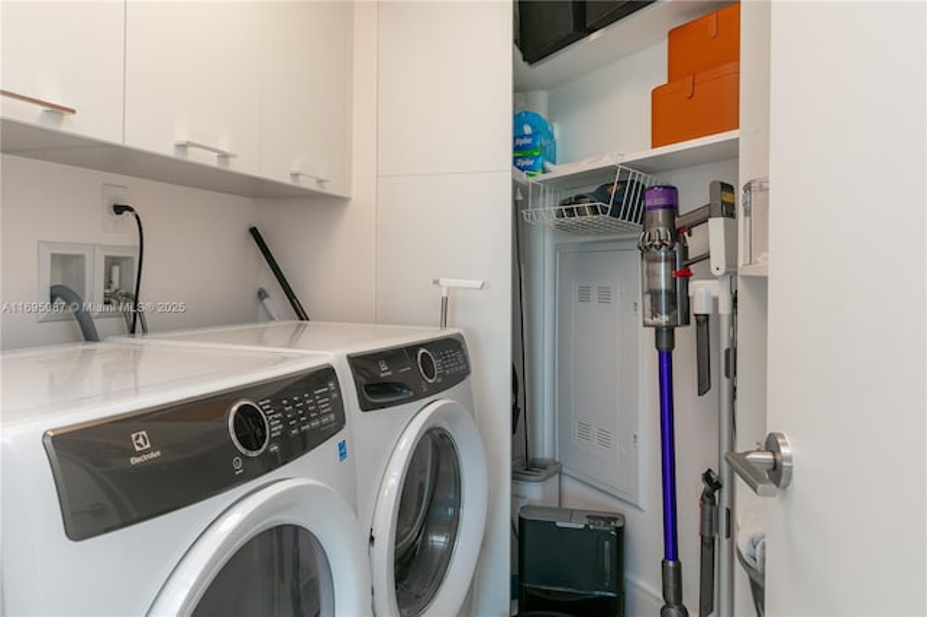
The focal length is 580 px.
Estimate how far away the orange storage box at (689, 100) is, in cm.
160.0
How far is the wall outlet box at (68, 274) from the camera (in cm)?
145.8
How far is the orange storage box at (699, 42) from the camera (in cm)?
160.2
